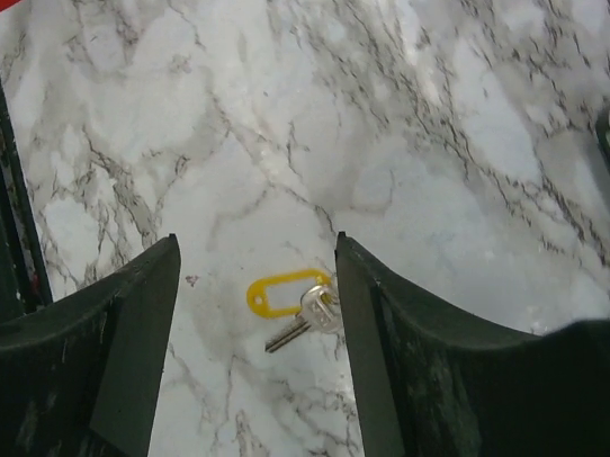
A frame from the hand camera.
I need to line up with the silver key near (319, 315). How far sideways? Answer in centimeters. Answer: right by 3.0 cm
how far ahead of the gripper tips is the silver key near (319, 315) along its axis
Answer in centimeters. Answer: 1.9 cm
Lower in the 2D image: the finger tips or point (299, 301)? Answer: point (299, 301)
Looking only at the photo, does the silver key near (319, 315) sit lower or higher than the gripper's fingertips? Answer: lower
